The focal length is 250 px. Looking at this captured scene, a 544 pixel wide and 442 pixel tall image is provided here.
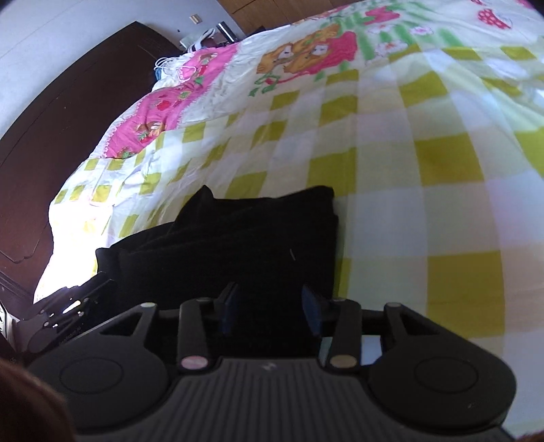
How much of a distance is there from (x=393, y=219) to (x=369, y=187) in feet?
0.124

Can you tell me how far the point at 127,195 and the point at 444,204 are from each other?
61.0 centimetres

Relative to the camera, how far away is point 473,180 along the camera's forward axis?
0.473 feet

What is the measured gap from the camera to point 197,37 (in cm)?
128.2

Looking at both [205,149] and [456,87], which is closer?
[456,87]

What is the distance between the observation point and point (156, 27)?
118.7 centimetres

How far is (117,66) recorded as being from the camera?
36.63 inches

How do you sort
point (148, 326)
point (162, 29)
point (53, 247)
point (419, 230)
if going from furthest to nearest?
point (162, 29) → point (53, 247) → point (419, 230) → point (148, 326)

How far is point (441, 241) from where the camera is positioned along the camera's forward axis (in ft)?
0.473

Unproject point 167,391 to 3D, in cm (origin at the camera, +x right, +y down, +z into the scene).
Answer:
(-2.2, 3.7, 4.5)

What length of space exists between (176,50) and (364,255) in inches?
62.27

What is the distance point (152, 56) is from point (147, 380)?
154.0 centimetres

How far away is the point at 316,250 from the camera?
18.5cm

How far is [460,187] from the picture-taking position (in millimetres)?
149

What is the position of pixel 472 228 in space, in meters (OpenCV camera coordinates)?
(0.141, 0.001, 0.133)

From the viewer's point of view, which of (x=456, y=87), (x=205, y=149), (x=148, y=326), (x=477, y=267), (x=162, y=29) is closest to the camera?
(x=148, y=326)

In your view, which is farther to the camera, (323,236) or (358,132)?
(358,132)

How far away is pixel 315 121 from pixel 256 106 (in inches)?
7.36

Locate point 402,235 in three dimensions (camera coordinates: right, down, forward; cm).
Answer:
(9.7, 0.7, 16.4)

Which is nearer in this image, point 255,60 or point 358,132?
point 358,132

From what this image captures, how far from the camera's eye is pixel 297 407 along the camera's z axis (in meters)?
0.042

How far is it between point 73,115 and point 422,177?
122.0 centimetres

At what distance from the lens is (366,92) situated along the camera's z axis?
0.896 feet
